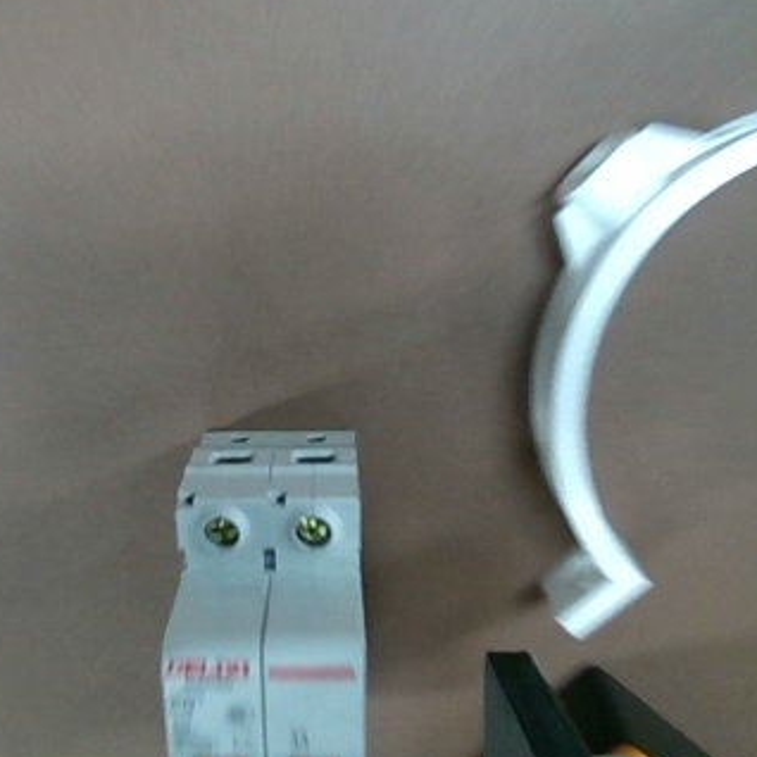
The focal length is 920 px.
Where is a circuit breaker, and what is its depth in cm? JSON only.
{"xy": [265, 667], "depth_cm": 16.4}
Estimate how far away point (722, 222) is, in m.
0.200
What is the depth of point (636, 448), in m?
0.215
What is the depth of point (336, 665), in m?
0.163
